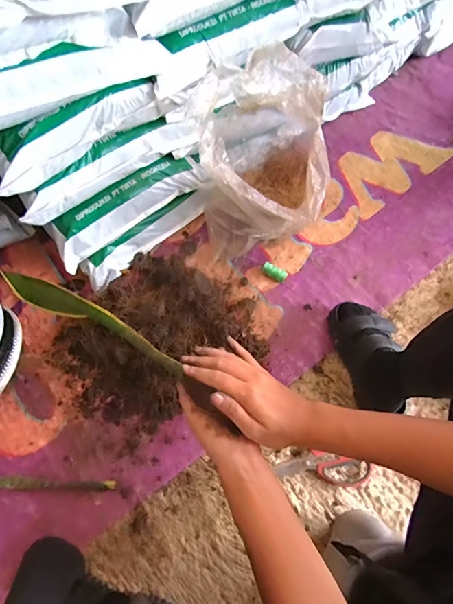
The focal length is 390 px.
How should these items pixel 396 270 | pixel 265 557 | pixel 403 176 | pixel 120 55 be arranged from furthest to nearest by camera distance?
1. pixel 403 176
2. pixel 396 270
3. pixel 120 55
4. pixel 265 557

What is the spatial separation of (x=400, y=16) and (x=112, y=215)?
0.824 m

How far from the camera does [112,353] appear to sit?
2.392ft

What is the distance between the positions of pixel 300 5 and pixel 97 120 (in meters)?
0.428

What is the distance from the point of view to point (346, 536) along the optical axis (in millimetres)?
594

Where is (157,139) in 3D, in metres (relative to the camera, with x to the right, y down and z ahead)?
(-0.125, -0.294, 0.702)

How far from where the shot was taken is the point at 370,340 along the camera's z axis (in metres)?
0.674

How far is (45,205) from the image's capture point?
2.176ft

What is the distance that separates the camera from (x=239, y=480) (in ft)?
1.278

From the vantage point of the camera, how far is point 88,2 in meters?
0.486

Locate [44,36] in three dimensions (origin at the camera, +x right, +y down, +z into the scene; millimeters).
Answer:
(-240, -352, 512)

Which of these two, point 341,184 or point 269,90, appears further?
point 341,184

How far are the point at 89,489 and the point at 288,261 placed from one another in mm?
571

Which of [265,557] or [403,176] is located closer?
[265,557]

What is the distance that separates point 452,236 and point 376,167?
0.249 meters

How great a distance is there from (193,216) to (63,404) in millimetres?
461

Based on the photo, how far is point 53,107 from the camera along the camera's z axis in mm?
577

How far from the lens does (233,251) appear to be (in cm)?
85.0

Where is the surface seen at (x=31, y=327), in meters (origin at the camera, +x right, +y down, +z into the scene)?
(-0.384, 0.051, 0.762)

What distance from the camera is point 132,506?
2.085 feet

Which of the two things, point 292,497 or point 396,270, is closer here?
point 292,497

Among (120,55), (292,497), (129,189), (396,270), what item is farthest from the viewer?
(396,270)

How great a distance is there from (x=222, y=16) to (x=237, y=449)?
672 mm
